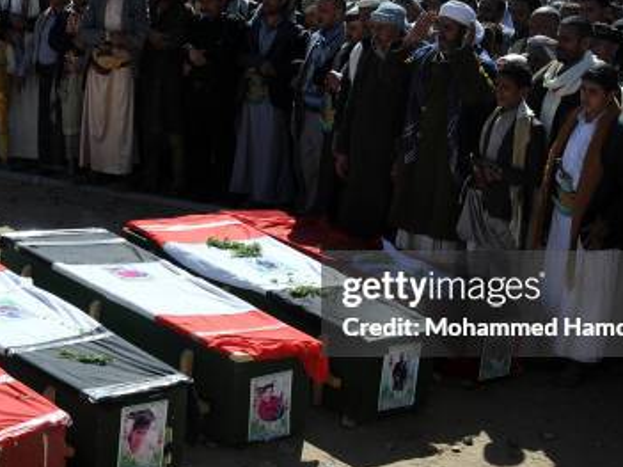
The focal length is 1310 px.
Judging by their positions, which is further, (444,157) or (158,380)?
(444,157)

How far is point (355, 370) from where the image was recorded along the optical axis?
6624 mm

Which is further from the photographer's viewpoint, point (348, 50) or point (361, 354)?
point (348, 50)

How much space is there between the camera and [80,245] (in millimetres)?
7316

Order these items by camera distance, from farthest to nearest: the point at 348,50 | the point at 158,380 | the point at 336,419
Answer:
the point at 348,50 → the point at 336,419 → the point at 158,380

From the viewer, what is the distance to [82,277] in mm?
6774

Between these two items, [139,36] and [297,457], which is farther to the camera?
[139,36]

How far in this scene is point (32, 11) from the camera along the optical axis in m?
10.4

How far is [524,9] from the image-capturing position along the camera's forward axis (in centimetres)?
1024

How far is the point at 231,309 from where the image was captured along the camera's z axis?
21.6ft

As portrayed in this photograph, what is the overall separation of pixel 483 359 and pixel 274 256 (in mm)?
1312

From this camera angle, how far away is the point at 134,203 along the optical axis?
10.3 meters

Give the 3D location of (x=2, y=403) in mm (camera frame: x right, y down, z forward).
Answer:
(-1251, 692, 5263)

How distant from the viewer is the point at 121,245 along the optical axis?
7.40 m

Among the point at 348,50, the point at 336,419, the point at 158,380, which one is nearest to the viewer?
the point at 158,380

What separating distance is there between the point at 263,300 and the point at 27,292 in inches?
49.5

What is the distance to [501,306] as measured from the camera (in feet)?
24.2

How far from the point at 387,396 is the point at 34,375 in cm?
189

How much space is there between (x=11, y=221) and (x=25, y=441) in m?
4.75

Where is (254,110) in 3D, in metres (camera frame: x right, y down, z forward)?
(-0.43, -0.92, 9.80)

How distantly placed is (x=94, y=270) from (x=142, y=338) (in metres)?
0.66

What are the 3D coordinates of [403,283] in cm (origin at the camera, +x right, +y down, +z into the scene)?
(51, 27, 728)

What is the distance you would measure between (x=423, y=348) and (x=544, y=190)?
1.13 meters
